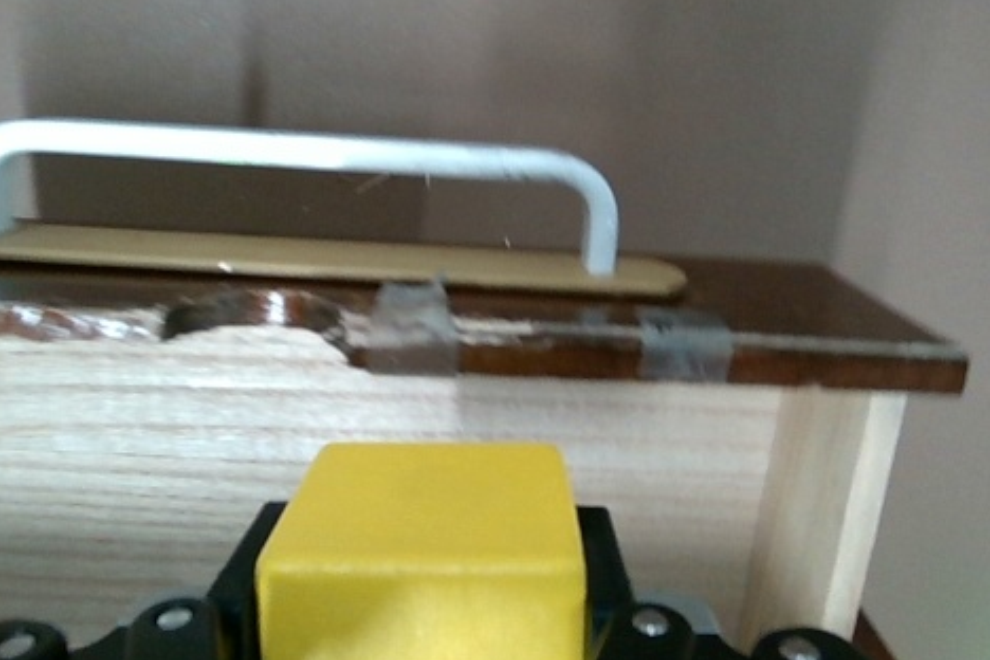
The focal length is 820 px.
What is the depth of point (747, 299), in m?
0.23
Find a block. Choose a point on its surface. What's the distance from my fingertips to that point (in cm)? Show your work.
Where the fingertips would meet: pixel (440, 551), depth ~ 16.4 cm
Block: pixel (426, 578), depth ~ 11.6 cm
Forward = object depth - fingertip depth = 11.6 - 16.4 = -4.8 cm
Right of the fingertips ~ 0.1 cm
Down from the fingertips ~ -1.4 cm
Distance = sqrt(forward**2 + right**2 + down**2) = sqrt((-4.8)**2 + 0.1**2 + (-1.4)**2) = 5.0 cm
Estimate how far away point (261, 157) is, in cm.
21.8
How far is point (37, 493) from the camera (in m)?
0.27
